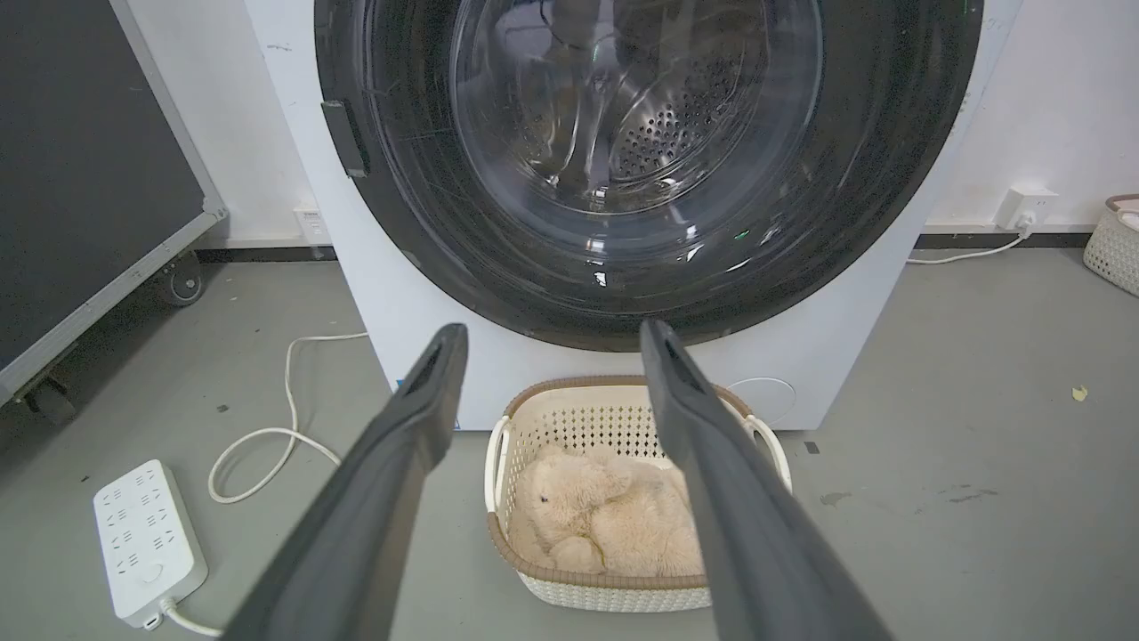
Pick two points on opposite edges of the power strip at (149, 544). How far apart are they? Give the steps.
Physical size ≈ 11.2 cm
Opposite edges: (104, 561), (192, 529)
Size in the image = √((192 - 104)² + (561 - 529)²) = 94 px
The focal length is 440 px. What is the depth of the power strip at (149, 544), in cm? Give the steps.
Distance = focal length × physical size / size in the image = 440 × 11.2 / 94 = 52.4 cm
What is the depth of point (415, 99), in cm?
35.8
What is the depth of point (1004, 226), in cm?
96.0
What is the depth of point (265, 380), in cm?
80.6
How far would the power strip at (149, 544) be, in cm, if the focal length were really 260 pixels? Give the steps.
Distance = focal length × physical size / size in the image = 260 × 11.2 / 94 = 31.0 cm
